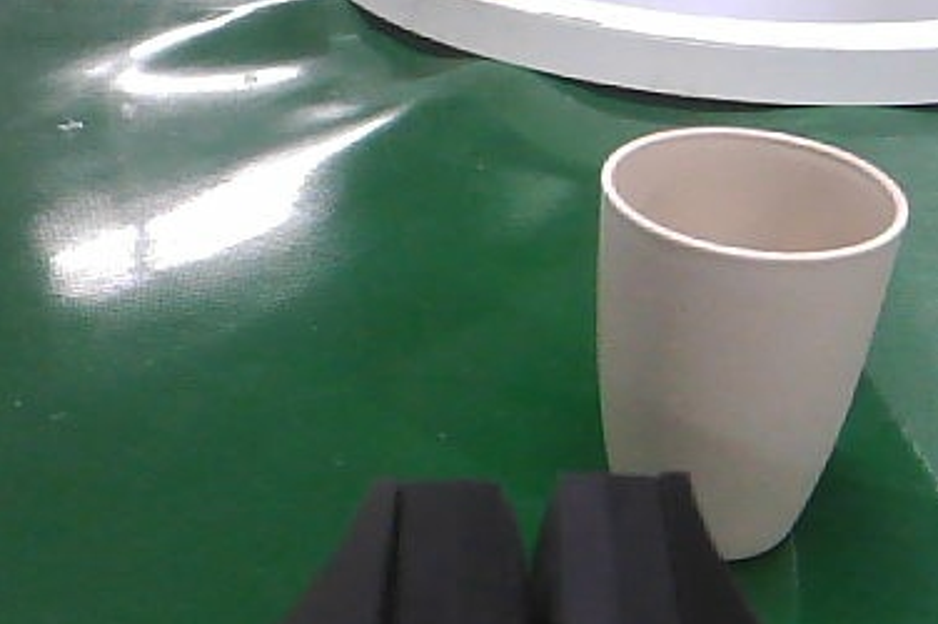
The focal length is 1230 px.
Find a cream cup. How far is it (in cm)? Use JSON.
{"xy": [744, 340], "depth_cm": 29.3}
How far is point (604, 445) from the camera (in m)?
0.383
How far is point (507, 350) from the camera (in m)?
0.426
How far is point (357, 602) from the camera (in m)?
0.097
